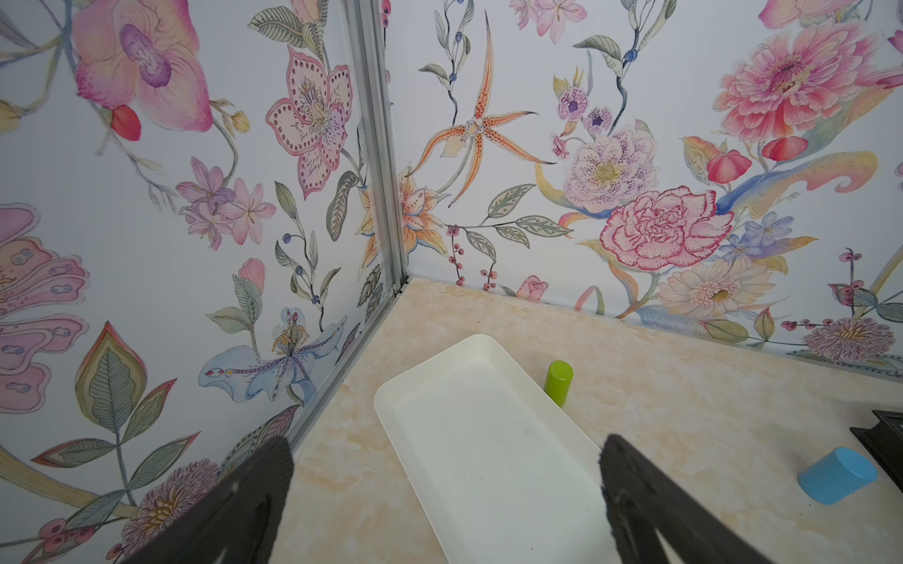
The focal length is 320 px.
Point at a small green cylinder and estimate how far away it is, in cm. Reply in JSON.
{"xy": [559, 377], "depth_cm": 39.2}
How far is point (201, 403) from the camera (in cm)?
32.5
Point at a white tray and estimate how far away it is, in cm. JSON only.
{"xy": [496, 457], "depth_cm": 37.5}
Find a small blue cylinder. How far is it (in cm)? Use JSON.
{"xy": [823, 480], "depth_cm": 32.9}
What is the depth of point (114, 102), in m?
0.222
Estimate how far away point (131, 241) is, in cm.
24.6
